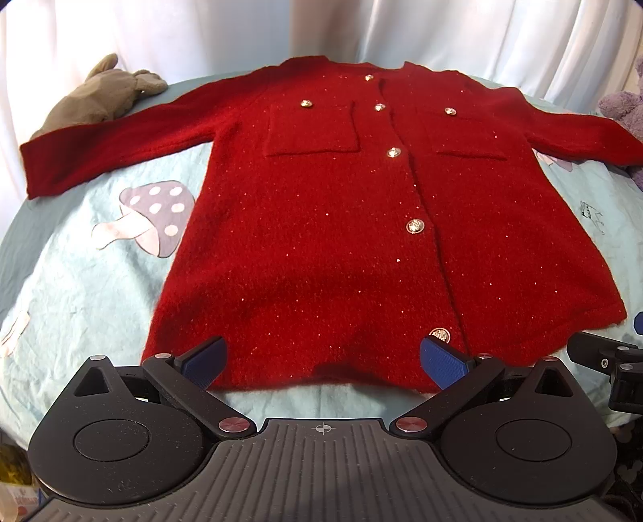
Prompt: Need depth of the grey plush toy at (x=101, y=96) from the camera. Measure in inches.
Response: The depth is 15.1 in.

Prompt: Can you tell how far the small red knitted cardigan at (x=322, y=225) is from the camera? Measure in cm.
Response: It's roughly 27.5 cm from the lens.

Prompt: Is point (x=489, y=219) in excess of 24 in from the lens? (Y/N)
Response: N

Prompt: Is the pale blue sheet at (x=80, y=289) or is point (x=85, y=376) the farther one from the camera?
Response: The pale blue sheet at (x=80, y=289) is the farther one.

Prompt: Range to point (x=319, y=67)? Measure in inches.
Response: Close to 18.1 in.

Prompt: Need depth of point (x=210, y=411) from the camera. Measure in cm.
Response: Around 6.6 cm.

